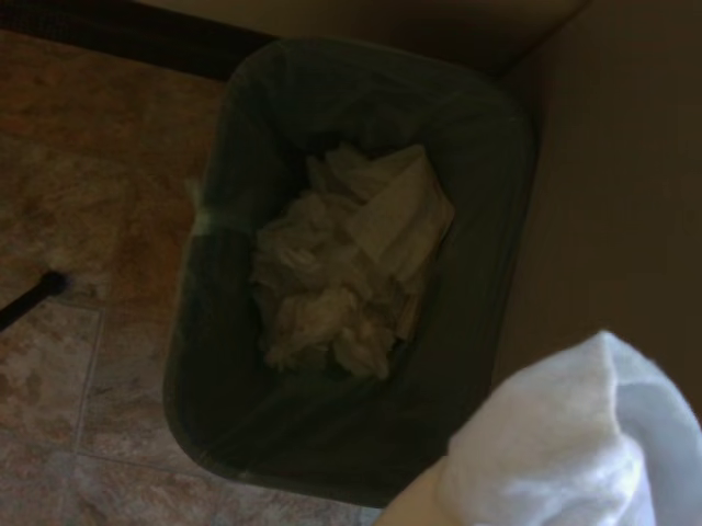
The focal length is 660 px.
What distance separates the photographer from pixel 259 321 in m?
0.821

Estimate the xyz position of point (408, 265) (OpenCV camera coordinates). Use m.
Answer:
(0.053, -0.001, 0.726)

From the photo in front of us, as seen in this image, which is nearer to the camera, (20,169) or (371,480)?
(371,480)

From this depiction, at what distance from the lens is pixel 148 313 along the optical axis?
92.9 centimetres

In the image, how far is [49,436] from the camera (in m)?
0.923

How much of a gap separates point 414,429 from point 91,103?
633mm

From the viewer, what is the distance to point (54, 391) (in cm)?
92.1

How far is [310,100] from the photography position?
624 millimetres

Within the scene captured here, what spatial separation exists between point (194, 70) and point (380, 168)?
0.351 metres

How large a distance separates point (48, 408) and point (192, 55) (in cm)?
52.7

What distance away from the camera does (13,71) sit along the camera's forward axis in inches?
35.73

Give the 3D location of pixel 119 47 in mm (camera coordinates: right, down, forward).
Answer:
(-332, -302, 912)

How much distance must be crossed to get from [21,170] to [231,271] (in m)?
0.461

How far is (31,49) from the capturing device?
0.909 meters

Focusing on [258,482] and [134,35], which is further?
[134,35]

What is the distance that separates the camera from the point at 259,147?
62.7cm

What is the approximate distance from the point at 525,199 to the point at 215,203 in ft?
0.889

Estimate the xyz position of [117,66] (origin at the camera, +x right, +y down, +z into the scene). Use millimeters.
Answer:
(-336, -279, 920)

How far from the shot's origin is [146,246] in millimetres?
927

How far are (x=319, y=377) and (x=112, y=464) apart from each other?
0.372m
